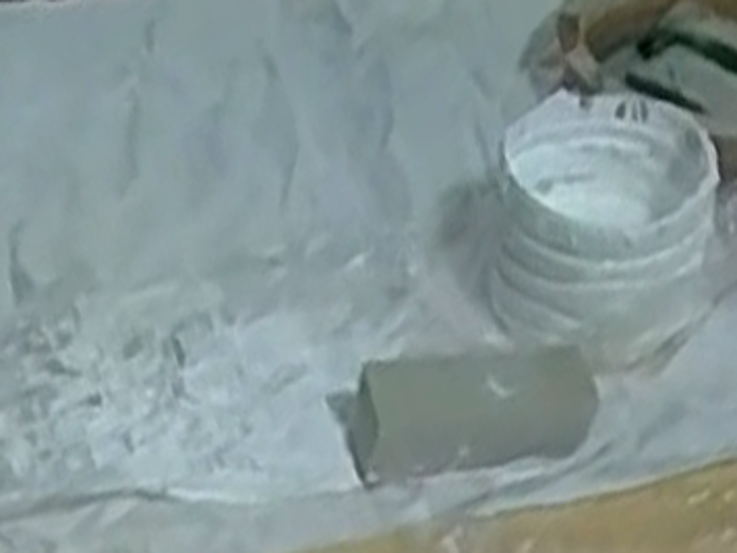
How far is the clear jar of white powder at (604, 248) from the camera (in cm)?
52.9
